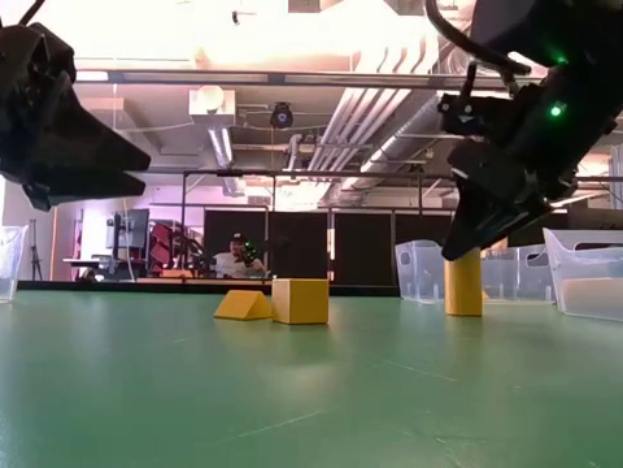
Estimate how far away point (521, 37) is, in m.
0.266
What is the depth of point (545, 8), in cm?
24.9
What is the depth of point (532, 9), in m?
0.249
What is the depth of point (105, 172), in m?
0.352
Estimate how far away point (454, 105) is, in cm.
33.7
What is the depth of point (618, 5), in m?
0.257
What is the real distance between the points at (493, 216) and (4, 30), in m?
0.345
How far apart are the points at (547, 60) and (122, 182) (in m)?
0.321
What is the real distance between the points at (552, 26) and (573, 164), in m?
0.108
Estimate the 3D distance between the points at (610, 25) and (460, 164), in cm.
11.6
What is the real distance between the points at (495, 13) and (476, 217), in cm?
14.5
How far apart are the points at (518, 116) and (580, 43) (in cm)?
6.7
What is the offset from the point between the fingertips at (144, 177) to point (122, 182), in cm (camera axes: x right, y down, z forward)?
-2.3, 0.2, 1.7
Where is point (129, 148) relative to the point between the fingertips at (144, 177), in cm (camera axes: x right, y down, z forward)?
-0.3, -1.6, -3.0
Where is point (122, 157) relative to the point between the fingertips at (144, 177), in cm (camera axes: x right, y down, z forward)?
-0.7, -0.9, -3.4
